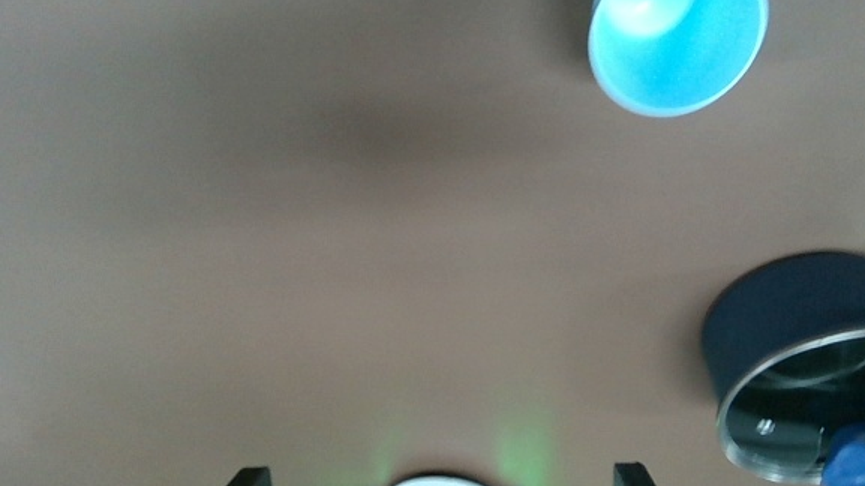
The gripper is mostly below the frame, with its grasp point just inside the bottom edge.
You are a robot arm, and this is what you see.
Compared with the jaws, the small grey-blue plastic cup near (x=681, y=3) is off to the right.
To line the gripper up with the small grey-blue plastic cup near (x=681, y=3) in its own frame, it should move 12 centimeters to the right and 18 centimeters up.
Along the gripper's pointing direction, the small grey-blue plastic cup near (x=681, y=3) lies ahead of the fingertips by 17 centimeters.
